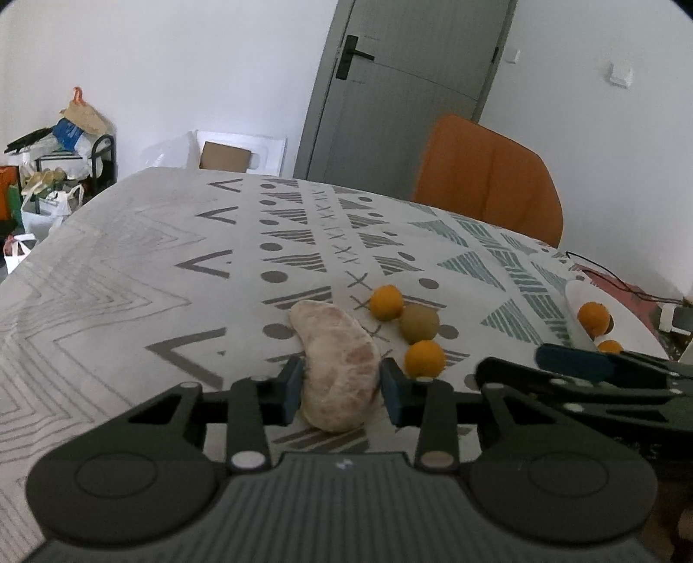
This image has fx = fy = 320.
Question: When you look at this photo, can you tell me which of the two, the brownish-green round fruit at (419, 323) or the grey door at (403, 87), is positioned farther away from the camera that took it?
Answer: grey door

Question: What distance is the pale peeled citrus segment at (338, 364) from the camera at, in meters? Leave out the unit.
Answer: 0.136

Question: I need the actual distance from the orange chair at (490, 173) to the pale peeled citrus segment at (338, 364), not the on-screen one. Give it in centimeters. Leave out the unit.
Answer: 76.0

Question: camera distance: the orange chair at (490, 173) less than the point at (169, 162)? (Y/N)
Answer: Y

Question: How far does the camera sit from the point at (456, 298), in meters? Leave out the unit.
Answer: 0.265

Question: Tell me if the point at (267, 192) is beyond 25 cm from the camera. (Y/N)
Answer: Y

